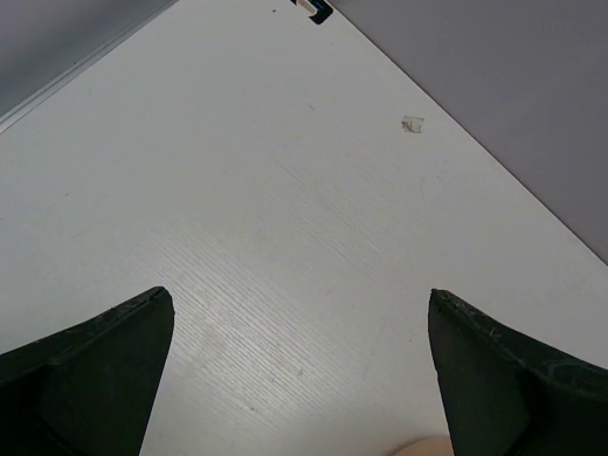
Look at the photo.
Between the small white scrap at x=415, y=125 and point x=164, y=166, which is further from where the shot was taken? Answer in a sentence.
Of the pair point x=164, y=166 and the small white scrap at x=415, y=125, the one farther out is the small white scrap at x=415, y=125.

